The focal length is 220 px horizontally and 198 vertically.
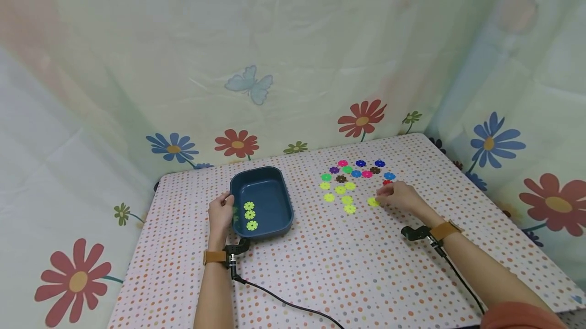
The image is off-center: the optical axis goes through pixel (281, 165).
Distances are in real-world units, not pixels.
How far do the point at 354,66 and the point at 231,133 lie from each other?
0.421 m

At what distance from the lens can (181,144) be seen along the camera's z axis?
720 millimetres

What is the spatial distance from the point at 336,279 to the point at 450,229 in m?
0.267

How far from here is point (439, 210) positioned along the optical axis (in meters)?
0.590

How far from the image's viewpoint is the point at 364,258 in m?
0.526

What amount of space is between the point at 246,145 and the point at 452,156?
0.725 metres

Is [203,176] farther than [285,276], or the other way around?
[203,176]

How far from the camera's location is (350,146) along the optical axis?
80.5cm

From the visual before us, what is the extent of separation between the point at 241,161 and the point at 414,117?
25.62 inches

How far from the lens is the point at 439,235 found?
43.8 centimetres

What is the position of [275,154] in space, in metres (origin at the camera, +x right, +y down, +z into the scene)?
(-0.023, -0.047, 0.826)

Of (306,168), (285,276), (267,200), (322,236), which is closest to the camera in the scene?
(285,276)

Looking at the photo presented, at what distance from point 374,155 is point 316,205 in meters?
0.302

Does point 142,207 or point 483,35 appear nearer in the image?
point 483,35

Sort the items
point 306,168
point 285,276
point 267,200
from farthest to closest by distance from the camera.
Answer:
1. point 306,168
2. point 267,200
3. point 285,276

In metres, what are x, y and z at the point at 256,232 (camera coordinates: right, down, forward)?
(-0.069, 0.209, 0.606)

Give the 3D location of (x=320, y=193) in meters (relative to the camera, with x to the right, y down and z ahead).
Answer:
(0.122, 0.097, 0.679)

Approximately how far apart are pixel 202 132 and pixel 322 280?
1.885ft

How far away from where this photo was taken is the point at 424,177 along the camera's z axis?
671mm

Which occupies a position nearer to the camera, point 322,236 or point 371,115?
point 322,236

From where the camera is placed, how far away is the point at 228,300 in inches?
18.02

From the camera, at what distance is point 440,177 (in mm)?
662

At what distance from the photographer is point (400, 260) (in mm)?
512
